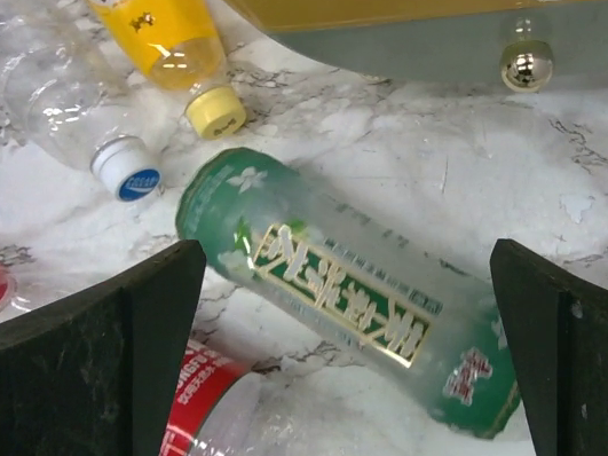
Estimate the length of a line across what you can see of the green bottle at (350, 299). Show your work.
Real span: about 5.7 cm
Edge pixels: (325, 338), (396, 231)
Apparent span = sqrt((396 - 325)^2 + (338 - 231)^2) = 128 px
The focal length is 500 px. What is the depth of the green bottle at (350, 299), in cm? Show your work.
Distance = focal length * real span / apparent span = 500 * 5.7 / 128 = 22.3 cm
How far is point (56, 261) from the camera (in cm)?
32.2
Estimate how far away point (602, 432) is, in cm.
8.0
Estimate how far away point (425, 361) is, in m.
0.200
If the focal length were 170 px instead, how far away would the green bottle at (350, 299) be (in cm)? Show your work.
Distance = focal length * real span / apparent span = 170 * 5.7 / 128 = 7.6 cm
